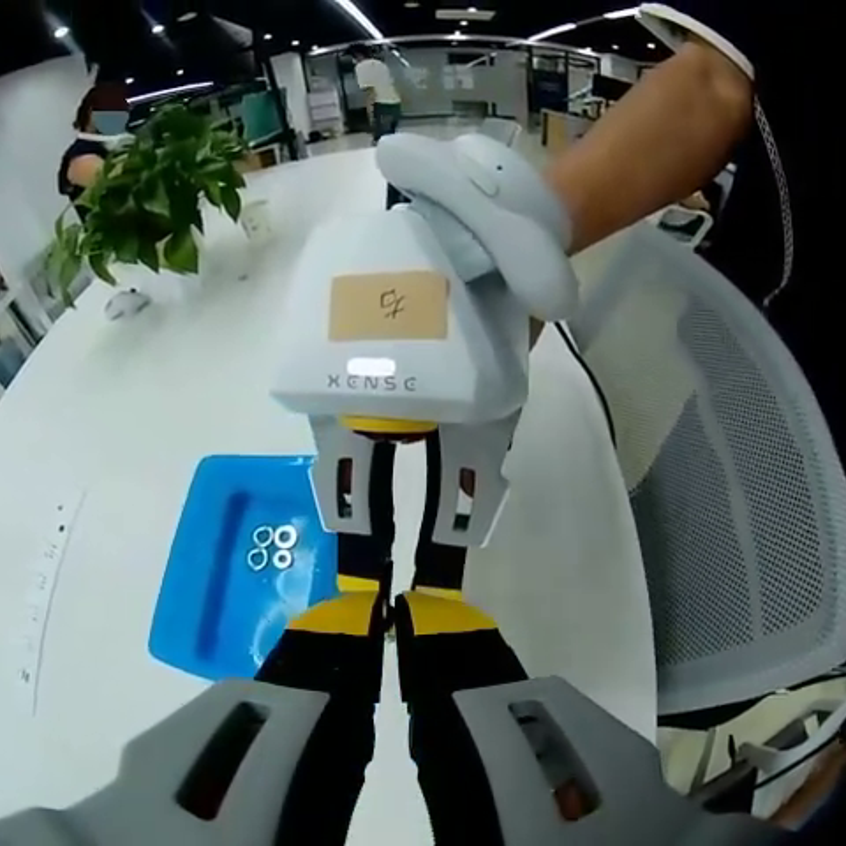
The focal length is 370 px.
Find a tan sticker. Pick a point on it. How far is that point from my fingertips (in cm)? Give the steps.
Where the fingertips would meet: pixel (399, 598), depth ≈ 11.6 cm
Tan sticker: pixel (374, 307), depth ≈ 7.6 cm
Ahead = object depth − fingertip depth = 7.6 − 11.6 = -4.0 cm
Right of the fingertips ≈ -0.7 cm
Down from the fingertips ≈ -8.3 cm
Distance = √(ahead² + right² + down²) = √((-4.0)² + (-0.7)² + (-8.3)²) = 9.2 cm
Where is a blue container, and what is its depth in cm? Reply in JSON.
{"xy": [222, 612], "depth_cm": 24.4}
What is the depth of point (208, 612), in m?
0.242
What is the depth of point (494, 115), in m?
4.071
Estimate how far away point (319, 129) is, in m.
4.241
